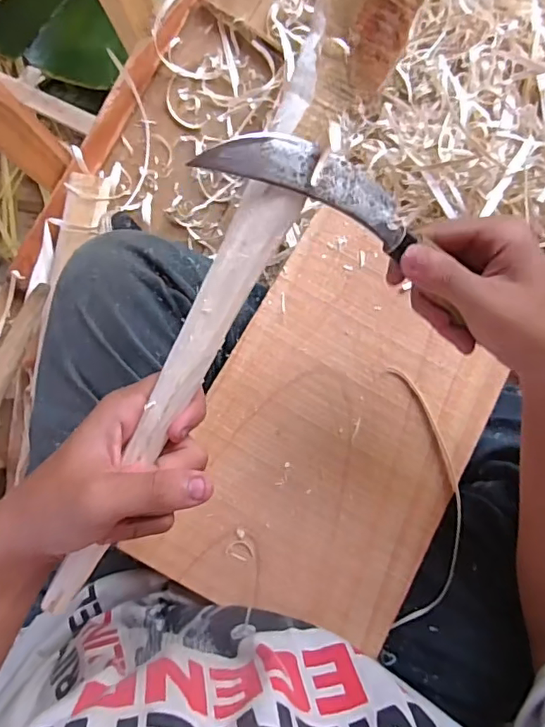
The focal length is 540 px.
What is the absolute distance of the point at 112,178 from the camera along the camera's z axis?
23.89 inches

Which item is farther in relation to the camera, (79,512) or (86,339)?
(86,339)

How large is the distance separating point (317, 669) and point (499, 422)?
233mm

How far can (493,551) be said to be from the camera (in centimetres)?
40.2

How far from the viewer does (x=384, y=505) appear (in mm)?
412

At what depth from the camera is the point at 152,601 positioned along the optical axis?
40.5 centimetres

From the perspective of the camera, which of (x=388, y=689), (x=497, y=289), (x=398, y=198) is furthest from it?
(x=398, y=198)

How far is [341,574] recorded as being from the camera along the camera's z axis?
0.40 meters

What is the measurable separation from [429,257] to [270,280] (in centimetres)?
17.7

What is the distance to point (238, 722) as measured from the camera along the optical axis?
28.5 centimetres

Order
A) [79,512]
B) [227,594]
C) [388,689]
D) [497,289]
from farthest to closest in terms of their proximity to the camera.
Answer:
[227,594]
[388,689]
[497,289]
[79,512]

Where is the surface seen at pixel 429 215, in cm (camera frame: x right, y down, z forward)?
(17.2, -16.2, 58.9)

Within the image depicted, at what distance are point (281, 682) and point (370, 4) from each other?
1.193 feet

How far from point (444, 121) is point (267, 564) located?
0.47 meters

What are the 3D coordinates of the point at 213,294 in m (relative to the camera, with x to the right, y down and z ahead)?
(-0.030, -0.035, 0.271)

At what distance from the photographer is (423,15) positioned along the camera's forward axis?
1.983 ft

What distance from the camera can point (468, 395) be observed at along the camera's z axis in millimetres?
433

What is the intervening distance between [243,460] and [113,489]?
166 millimetres

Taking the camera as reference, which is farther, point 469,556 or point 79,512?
point 469,556

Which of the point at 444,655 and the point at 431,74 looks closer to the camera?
the point at 444,655

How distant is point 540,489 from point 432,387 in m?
0.12

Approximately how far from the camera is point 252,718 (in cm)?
28.3

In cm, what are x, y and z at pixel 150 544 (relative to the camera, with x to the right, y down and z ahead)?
(-8.9, 13.2, 39.1)
